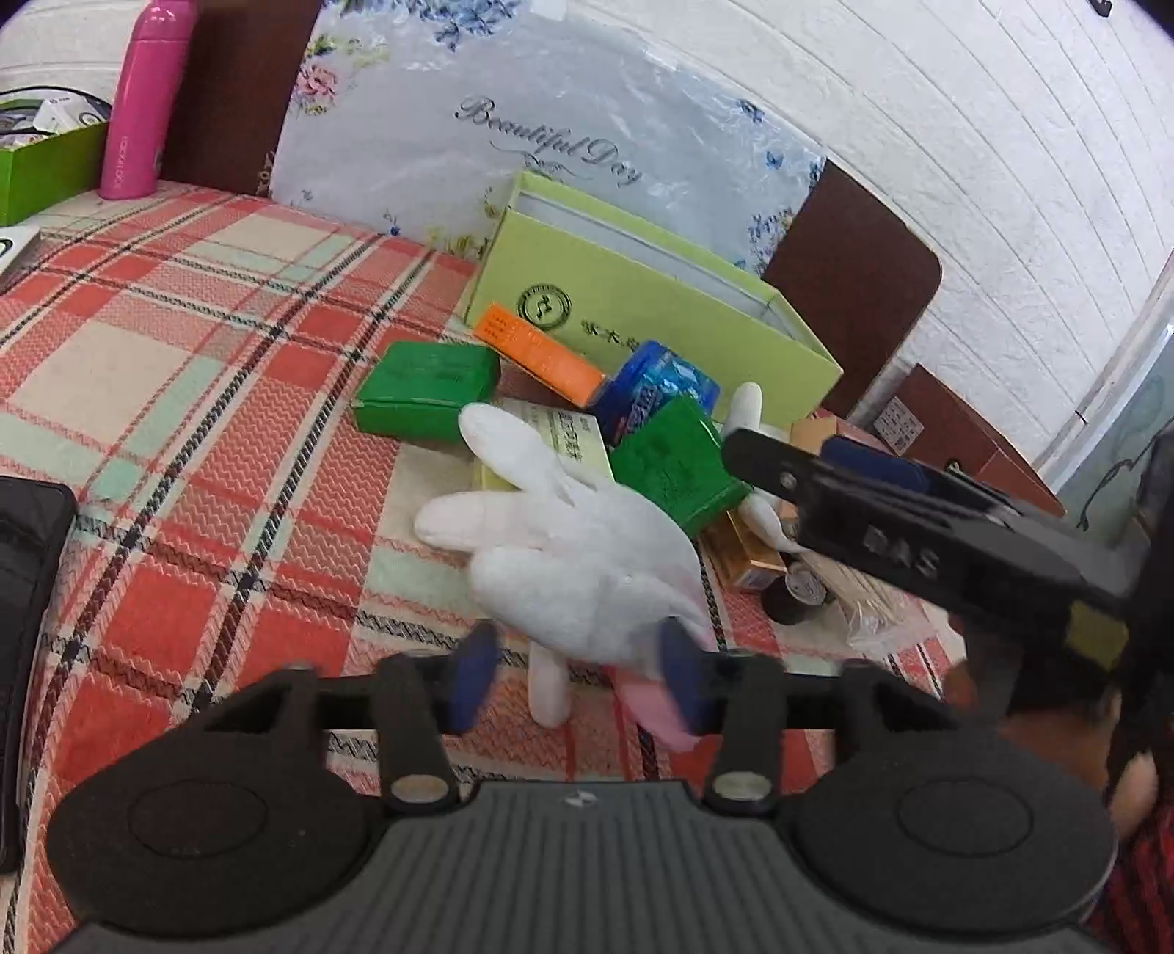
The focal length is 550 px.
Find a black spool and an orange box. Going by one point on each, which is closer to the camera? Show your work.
Black spool: at (797, 591), depth ≈ 27.5 cm
Orange box: at (540, 357), depth ≈ 24.6 cm
Compare the depths: 24.6 < 27.5
Answer: orange box
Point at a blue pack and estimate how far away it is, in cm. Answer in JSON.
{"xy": [657, 390], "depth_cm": 29.6}
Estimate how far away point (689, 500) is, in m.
0.250
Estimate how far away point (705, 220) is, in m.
0.455
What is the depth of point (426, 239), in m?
0.454
